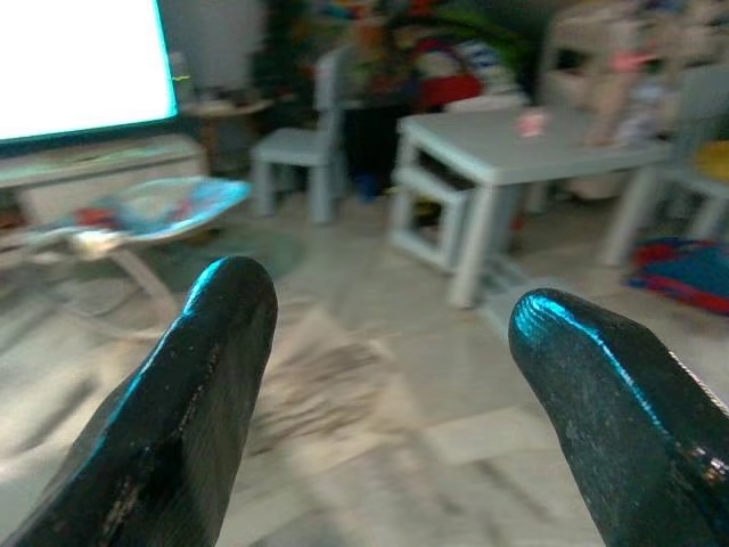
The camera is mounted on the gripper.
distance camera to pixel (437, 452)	40.1 in
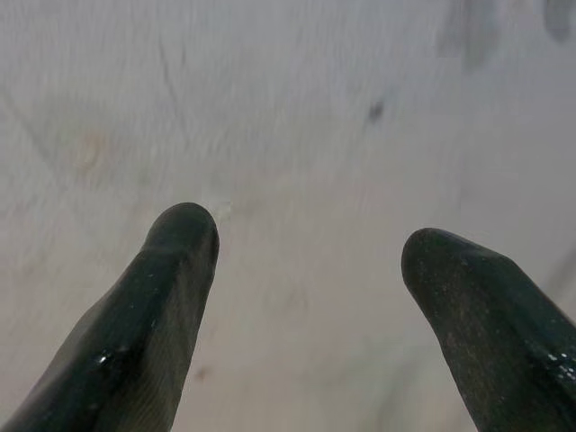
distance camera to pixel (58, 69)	6.5 in
